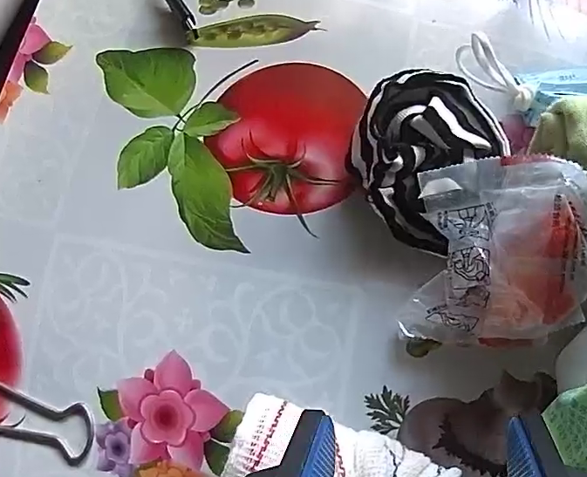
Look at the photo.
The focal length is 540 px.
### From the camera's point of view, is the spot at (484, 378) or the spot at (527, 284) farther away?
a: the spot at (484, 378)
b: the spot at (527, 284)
a

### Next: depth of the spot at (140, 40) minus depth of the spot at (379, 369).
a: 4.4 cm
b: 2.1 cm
a

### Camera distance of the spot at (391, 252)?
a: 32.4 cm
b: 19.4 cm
b

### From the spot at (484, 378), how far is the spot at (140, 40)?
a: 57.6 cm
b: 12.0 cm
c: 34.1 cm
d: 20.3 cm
d

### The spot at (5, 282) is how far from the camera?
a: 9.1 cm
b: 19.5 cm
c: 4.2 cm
b

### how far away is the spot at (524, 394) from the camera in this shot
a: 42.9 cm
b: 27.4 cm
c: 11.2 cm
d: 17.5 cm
d

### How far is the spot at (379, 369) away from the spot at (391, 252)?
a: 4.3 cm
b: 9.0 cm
a

